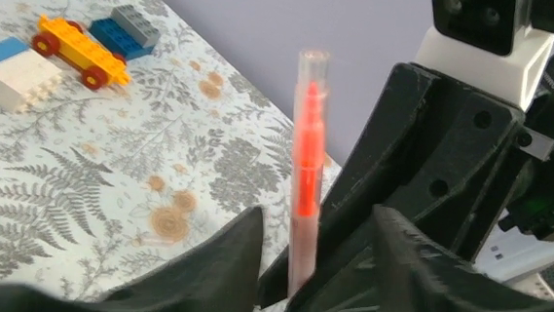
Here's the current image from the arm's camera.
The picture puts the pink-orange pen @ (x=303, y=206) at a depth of 132 mm.
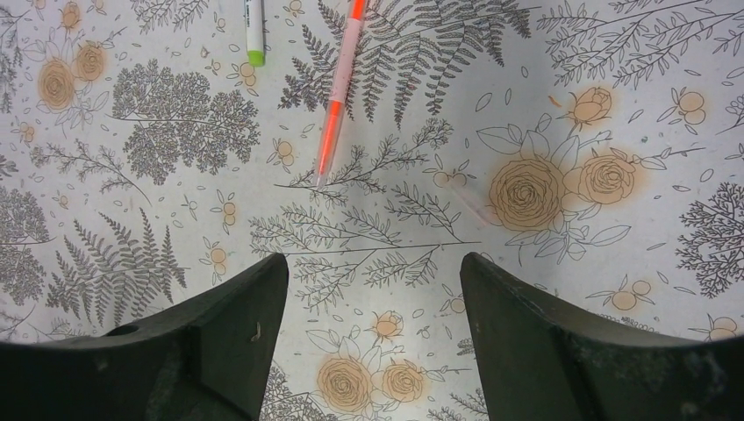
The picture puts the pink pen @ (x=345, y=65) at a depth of 229 mm.
